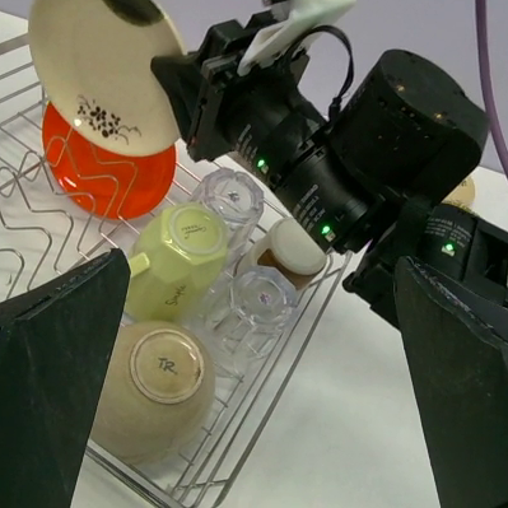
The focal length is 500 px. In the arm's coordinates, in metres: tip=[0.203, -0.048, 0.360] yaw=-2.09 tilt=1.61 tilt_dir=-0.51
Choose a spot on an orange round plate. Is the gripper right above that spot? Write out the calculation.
Orange round plate: pixel (116, 186)
Going straight down, the gripper lands at: (69, 494)
Offset right in the image ≈ -0.037 m, ignoring height (the point only appears right of the landing spot because of the viewpoint)
Offset up in the image ≈ 0.266 m
Image right, in the arm's axes = (cos(yaw), sin(yaw)) = (cos(-2.09), sin(-2.09)) = (-0.496, -0.868)
Image up, in the arm's axes = (-sin(yaw), cos(yaw)) = (0.868, -0.496)
Move = offset right × image right + offset up × image up = -0.037 × (-0.496, -0.868) + 0.266 × (0.868, -0.496) = (0.249, -0.100) m
New position = tip + move = (0.203, -0.048) + (0.249, -0.100) = (0.452, -0.148) m
Distance to move = √(0.249² + (-0.100)²) = 0.268 m
Lined up (within 0.02 m)? 0.268 ≥ 0.02, so no
